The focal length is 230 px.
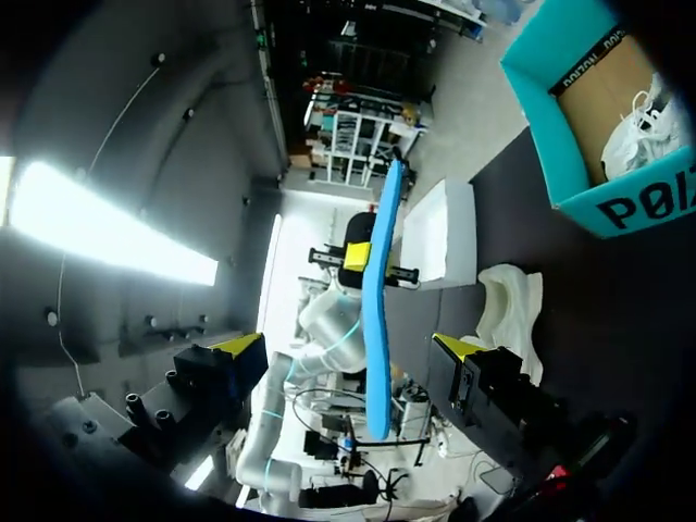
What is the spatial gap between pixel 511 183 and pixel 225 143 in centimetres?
436.7

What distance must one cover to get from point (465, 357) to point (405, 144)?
435.2cm

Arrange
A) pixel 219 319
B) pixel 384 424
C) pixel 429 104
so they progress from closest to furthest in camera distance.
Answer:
1. pixel 384 424
2. pixel 429 104
3. pixel 219 319

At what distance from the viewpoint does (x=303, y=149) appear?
4590 mm

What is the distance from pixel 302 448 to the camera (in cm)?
384.0

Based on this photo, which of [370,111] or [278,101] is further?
[278,101]

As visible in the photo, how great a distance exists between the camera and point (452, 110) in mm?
2217

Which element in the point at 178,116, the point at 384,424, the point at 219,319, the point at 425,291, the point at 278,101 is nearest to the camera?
the point at 384,424

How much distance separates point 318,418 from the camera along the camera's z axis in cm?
376.0

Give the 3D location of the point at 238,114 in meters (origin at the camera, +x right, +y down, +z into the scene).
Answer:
(-1.923, -2.448, 3.085)

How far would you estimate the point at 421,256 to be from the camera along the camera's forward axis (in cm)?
82.9

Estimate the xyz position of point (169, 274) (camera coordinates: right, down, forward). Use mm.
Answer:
(-1516, 151, 1489)

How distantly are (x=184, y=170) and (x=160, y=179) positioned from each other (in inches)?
20.18

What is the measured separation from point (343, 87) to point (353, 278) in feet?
11.869

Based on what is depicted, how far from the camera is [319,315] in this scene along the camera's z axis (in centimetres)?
45.2

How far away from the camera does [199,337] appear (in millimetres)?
2907

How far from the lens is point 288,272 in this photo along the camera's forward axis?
15.824ft

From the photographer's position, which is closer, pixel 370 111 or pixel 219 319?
pixel 370 111

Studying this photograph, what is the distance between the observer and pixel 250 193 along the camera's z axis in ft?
16.643

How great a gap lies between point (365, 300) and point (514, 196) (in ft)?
1.493

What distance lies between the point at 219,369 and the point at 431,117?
369.0cm

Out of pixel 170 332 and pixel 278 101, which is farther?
pixel 278 101

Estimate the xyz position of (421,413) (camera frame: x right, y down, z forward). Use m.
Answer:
(0.648, 1.431, 1.667)
